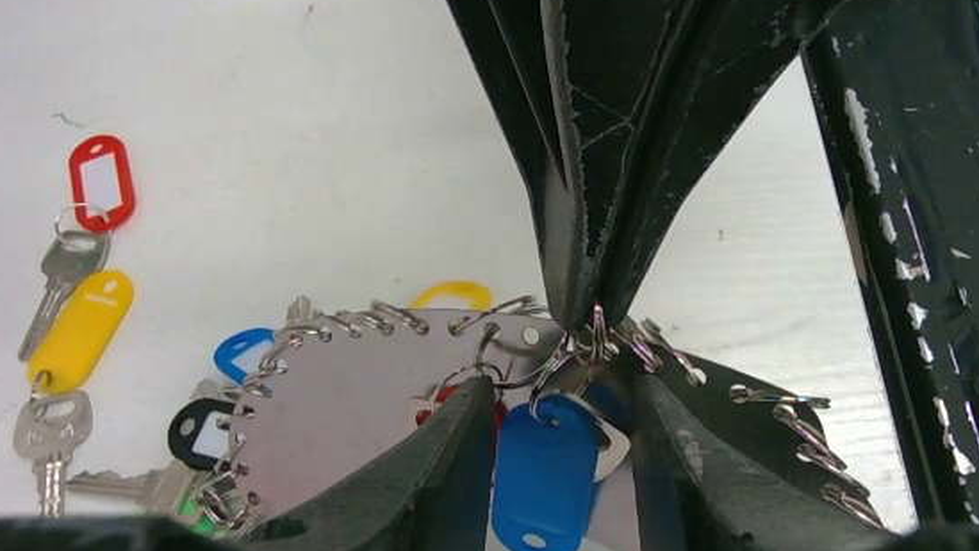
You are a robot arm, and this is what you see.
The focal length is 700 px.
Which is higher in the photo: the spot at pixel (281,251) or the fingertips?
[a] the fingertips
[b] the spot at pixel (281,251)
b
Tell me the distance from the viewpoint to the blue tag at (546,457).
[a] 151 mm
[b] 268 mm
a
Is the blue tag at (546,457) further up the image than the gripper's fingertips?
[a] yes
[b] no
b
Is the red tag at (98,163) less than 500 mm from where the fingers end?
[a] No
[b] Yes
b
